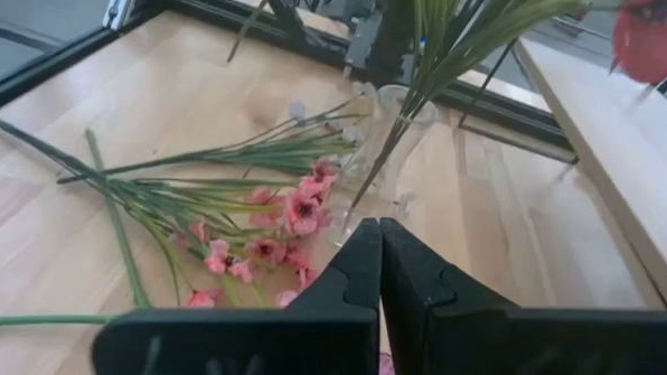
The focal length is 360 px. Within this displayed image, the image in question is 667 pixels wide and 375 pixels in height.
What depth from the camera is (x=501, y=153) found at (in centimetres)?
52.5

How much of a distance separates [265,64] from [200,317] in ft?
1.725

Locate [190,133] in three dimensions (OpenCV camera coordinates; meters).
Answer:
(-0.148, -0.056, 0.379)

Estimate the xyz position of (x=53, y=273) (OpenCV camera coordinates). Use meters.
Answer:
(-0.189, 0.058, 0.248)

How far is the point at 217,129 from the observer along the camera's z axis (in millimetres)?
396

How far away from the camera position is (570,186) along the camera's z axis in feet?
1.677

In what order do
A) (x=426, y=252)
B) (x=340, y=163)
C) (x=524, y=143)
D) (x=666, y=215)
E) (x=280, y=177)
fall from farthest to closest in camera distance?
(x=524, y=143)
(x=340, y=163)
(x=280, y=177)
(x=666, y=215)
(x=426, y=252)

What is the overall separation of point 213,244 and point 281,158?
15.3cm

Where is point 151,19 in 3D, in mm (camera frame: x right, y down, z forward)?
(-260, -240, 519)

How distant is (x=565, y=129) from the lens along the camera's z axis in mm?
313

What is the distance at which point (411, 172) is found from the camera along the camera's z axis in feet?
1.427

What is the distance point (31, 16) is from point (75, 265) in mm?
2135

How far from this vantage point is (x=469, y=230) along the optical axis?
0.392 metres

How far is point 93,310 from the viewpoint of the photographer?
239 mm

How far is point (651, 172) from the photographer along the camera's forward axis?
0.274 meters

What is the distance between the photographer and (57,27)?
1.731m

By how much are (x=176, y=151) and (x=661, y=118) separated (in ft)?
1.675

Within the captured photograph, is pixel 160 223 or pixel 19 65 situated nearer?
pixel 160 223

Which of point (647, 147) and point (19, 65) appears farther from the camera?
point (19, 65)

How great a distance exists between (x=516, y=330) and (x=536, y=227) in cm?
45.0

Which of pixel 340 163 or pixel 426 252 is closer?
pixel 426 252

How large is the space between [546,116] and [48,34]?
207.1 cm

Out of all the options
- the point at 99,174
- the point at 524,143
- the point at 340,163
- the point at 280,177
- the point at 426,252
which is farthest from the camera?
the point at 524,143
